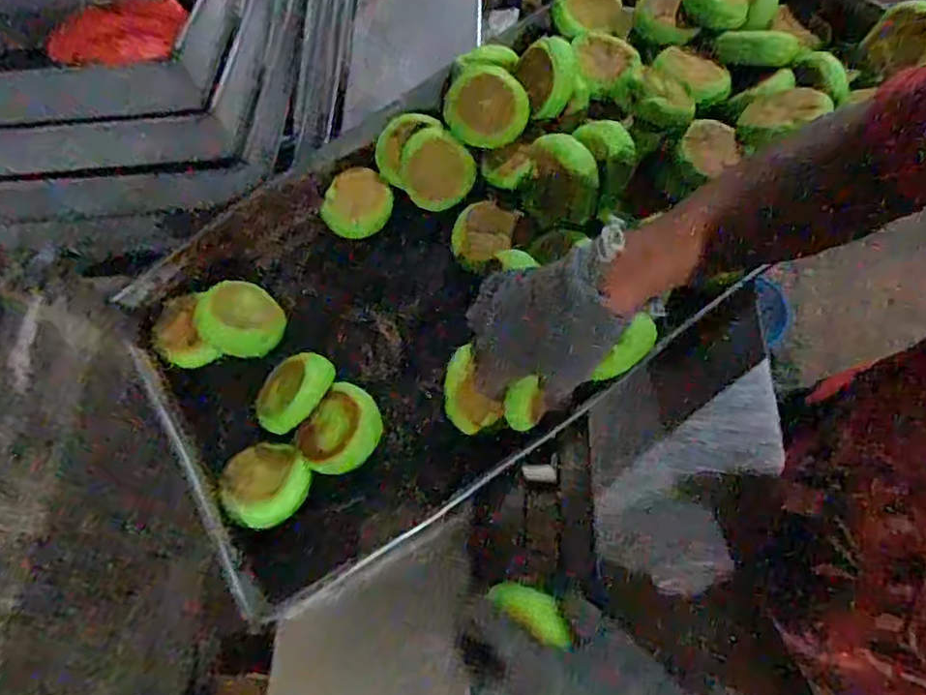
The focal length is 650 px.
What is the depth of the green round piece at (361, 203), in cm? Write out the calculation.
Endpoints: (319, 207), (393, 207)
Actual size ≈ 7.9 cm
Size in pixels = 393 - 319 = 74 px
Distance from the camera = focal length * actual size / size in pixels = 650 * 7.9 / 74 = 69.4 cm
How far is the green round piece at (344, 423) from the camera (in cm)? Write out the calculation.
Endpoints: (370, 396), (311, 470)
Actual size ≈ 8.8 cm
Size in pixels = sqrt((370 - 311)^2 + (470 - 396)^2) = 95 px
Distance from the camera = focal length * actual size / size in pixels = 650 * 8.8 / 95 = 60.2 cm
